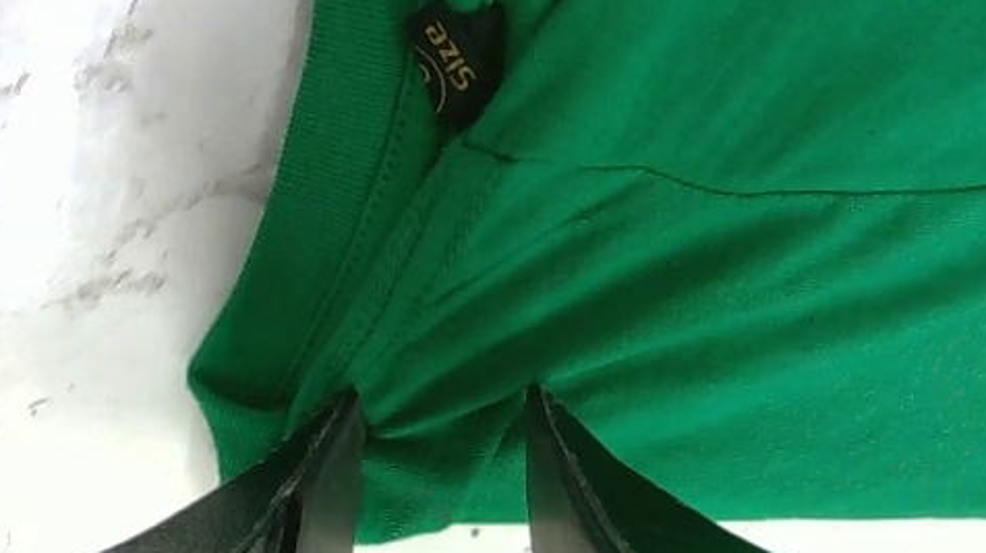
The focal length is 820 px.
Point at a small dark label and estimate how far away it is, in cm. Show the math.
Position in the image: (460, 46)
Opposite edges: (455, 13), (455, 129)
Apparent size = 129 - 13 = 116 px
Actual size ≈ 1.7 cm
Depth = focal length * actual size / apparent size = 820 * 1.7 / 116 = 12.0 cm
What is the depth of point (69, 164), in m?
0.122
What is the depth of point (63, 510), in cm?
15.1
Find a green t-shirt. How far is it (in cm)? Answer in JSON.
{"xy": [763, 206], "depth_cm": 14.9}
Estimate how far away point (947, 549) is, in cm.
22.1
